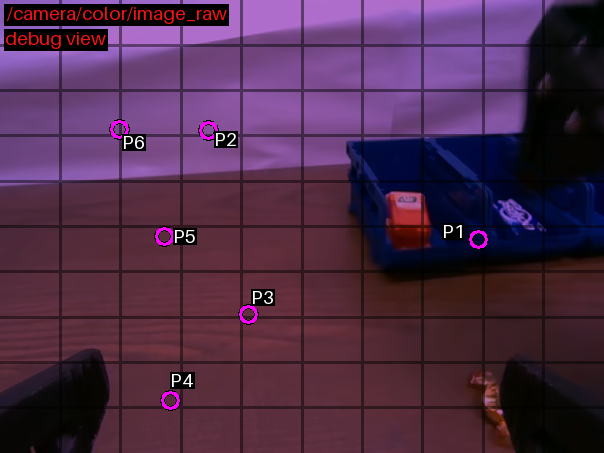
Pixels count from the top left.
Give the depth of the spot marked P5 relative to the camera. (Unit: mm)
473 millimeters

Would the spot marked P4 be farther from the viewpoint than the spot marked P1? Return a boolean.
false

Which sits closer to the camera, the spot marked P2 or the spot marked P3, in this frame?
the spot marked P3

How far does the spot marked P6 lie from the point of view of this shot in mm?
577 millimeters

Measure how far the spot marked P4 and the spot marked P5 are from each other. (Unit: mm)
228 millimeters

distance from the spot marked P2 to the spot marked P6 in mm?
126 millimeters

